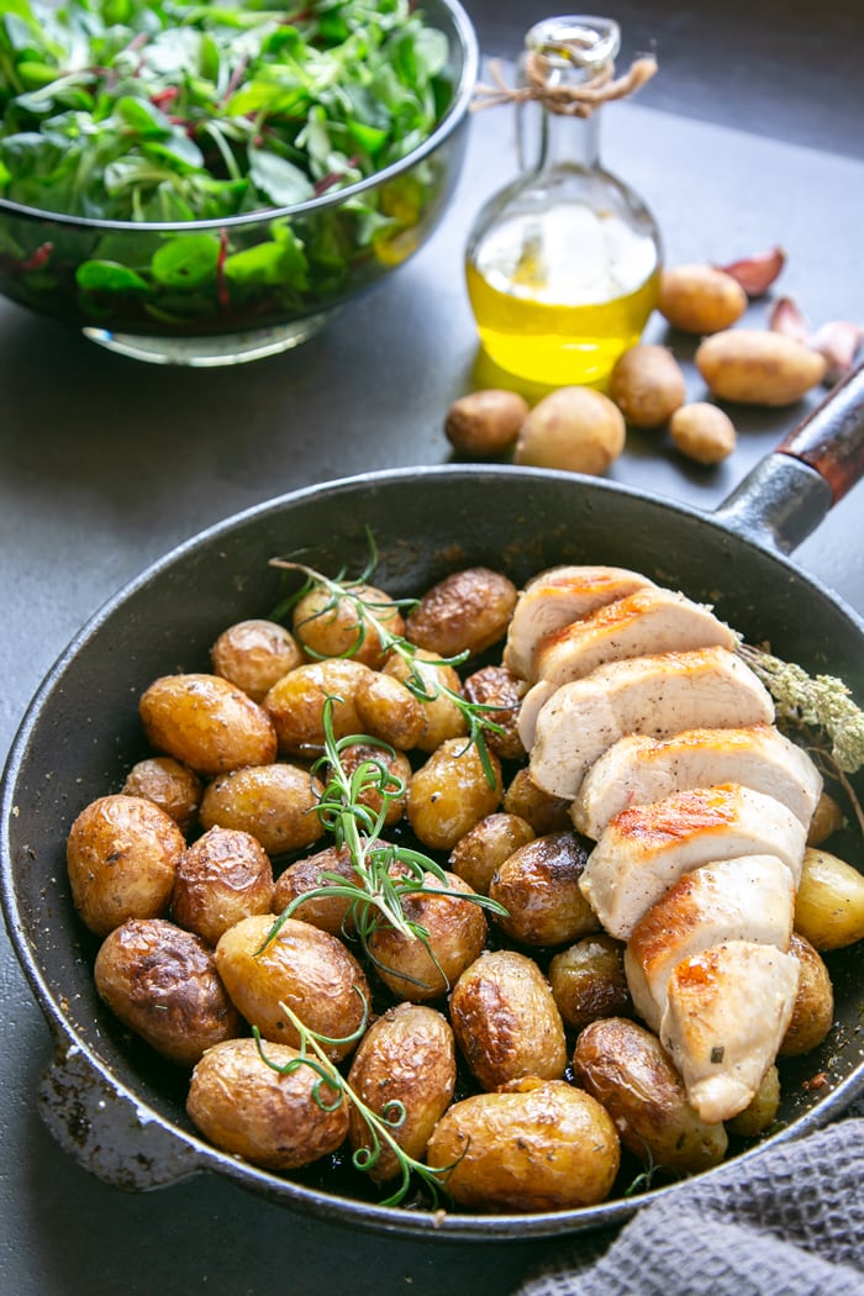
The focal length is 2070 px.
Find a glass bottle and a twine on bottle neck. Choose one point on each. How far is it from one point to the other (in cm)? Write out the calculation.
Glass bottle: pixel (562, 235), depth ~ 82.6 cm
Twine on bottle neck: pixel (565, 93), depth ~ 78.7 cm
Offset across the image ~ 4.6 cm
Depth offset = 82.6 - 78.7 = 3.9 cm
Straight-line distance = sqrt(offset across the image**2 + depth offset**2) = sqrt(4.6**2 + 3.9**2) = 6.0 cm
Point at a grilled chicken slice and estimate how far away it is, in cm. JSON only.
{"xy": [697, 769], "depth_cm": 61.0}
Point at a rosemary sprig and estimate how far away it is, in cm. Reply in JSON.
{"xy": [367, 1115], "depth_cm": 55.0}
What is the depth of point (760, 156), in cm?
99.4
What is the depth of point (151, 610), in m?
0.683
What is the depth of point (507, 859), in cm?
63.0
